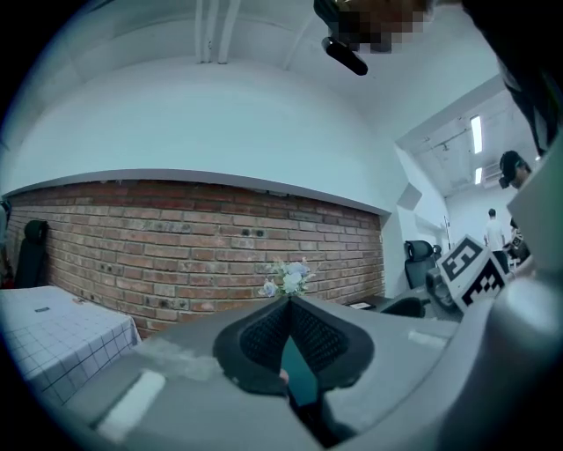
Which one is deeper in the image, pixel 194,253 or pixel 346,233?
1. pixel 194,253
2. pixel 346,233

2

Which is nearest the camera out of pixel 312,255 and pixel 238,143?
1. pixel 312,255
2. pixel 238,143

2

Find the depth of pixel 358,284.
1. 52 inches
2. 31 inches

2

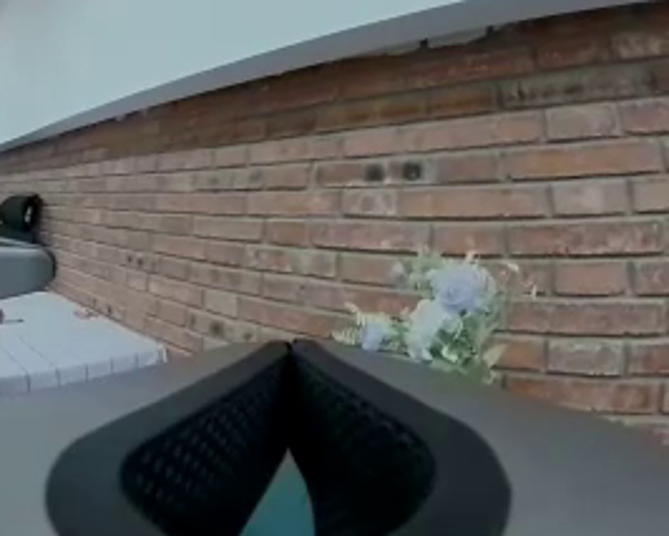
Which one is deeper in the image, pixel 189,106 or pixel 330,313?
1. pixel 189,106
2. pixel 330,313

1

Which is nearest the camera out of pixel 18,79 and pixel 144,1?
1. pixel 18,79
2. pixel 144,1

2

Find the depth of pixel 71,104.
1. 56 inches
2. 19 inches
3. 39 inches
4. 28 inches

3

